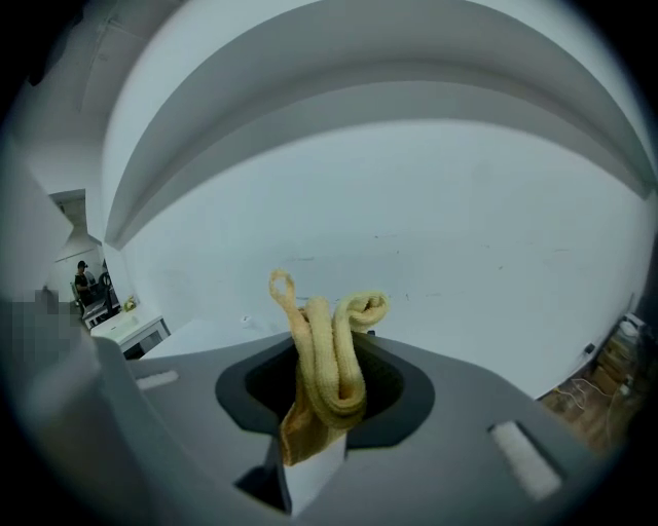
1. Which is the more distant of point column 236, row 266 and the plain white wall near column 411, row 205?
Point column 236, row 266
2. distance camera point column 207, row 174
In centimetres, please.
Roughly 34.4 centimetres
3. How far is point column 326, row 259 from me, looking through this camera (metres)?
Roughly 0.323 metres
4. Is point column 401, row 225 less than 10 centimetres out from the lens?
Nope
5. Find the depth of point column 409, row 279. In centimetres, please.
Roughly 29.2 centimetres
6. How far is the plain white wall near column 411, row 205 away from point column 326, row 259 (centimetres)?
Roughly 19.6 centimetres
